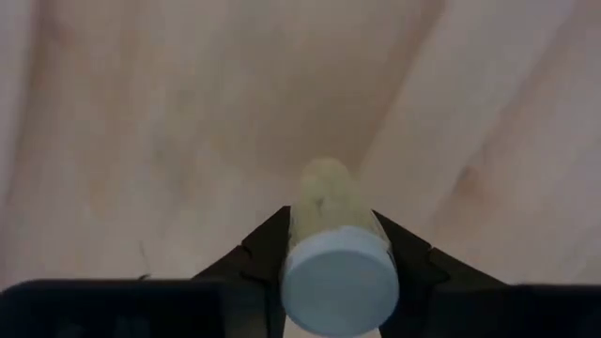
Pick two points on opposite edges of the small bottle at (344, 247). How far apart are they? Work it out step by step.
Actual size ≈ 2.4 cm
Edges: (288, 247), (389, 247)
Size in the image = 389 - 288 = 101 px
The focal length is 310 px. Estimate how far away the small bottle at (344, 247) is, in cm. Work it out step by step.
Distance from the camera = focal length × actual size / size in the image = 310 × 2.4 / 101 = 7.4 cm
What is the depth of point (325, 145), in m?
0.137
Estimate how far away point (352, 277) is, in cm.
7.2
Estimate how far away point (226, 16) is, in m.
0.116
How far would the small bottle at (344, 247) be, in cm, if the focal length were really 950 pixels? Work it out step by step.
Distance from the camera = focal length × actual size / size in the image = 950 × 2.4 / 101 = 22.6 cm
